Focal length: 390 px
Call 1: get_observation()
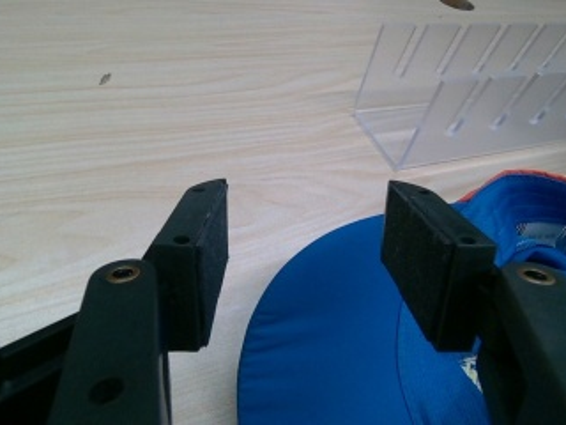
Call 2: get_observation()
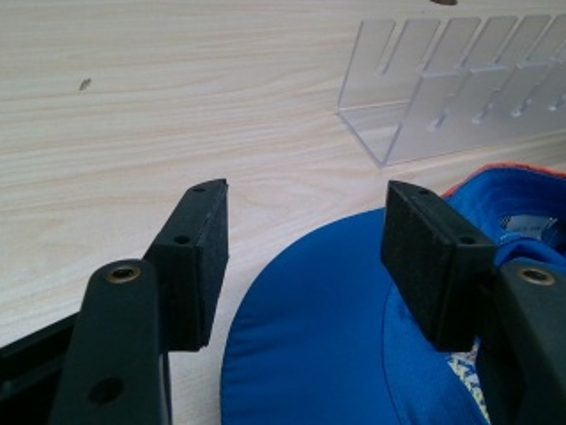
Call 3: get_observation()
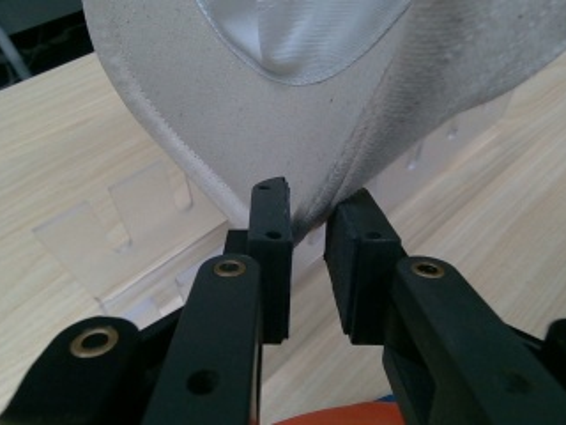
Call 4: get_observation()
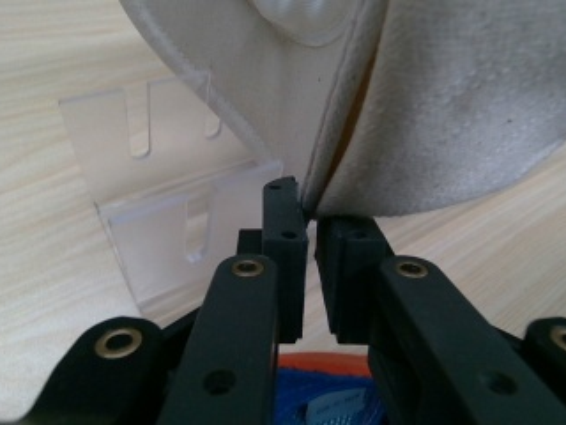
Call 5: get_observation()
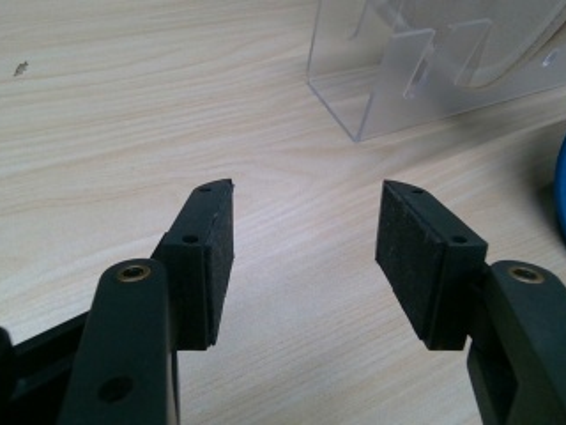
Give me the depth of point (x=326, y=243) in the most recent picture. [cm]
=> Approximately 18.7 cm
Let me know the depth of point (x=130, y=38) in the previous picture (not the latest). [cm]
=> Approximately 30.1 cm
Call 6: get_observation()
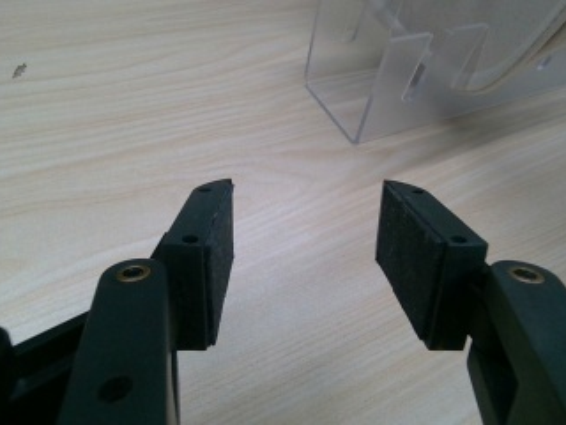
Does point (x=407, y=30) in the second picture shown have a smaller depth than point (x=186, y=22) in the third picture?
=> No
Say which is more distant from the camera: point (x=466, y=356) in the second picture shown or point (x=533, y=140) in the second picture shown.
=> Point (x=533, y=140) in the second picture shown
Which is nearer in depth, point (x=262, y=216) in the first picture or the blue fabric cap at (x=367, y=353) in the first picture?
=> The blue fabric cap at (x=367, y=353) in the first picture
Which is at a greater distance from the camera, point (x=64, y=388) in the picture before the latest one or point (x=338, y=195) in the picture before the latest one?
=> Point (x=338, y=195) in the picture before the latest one
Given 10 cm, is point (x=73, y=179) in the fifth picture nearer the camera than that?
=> No
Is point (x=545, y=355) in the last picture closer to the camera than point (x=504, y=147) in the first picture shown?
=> Yes
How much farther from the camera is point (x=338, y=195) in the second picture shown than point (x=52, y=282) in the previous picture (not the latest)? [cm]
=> 7.4 cm
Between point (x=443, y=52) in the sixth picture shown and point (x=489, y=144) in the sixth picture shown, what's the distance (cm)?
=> Approximately 8.2 cm
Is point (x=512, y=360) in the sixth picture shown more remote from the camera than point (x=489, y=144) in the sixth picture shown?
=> No
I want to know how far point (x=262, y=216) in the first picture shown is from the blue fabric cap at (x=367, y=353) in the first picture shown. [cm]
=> Approximately 9.1 cm
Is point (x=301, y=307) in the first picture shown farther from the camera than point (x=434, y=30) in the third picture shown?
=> Yes
